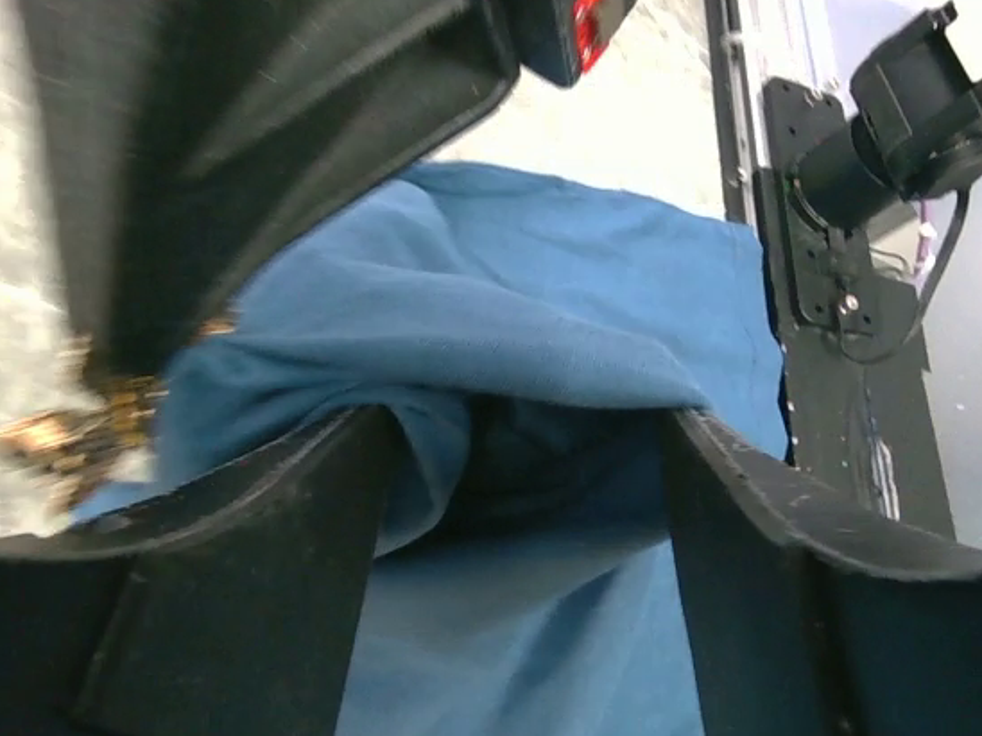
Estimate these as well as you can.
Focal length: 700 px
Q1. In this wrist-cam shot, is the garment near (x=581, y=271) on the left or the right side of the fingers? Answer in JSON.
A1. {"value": "right"}

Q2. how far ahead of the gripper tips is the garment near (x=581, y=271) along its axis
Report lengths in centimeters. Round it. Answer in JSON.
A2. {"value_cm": 19}

